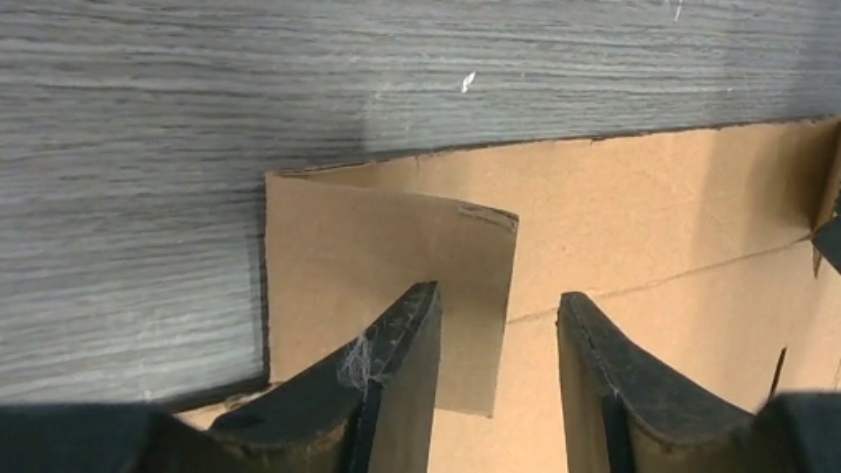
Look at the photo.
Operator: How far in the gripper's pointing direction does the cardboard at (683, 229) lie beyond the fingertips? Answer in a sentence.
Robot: Ignoring sideways offset, the cardboard at (683, 229) is ahead of the fingertips along the gripper's axis by 2.9 in.
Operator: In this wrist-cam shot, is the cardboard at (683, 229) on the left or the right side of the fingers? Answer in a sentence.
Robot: To line up with the cardboard at (683, 229), the gripper must shift right.
